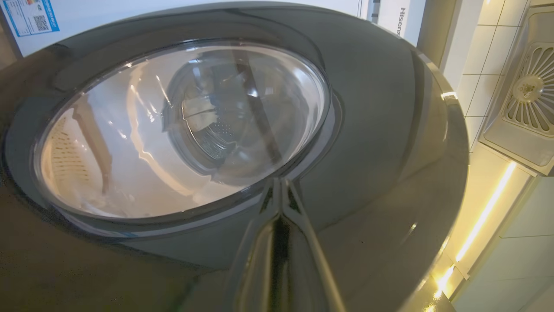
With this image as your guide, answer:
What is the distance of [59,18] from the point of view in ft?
1.240

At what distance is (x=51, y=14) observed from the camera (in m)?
0.376

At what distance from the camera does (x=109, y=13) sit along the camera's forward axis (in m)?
0.374
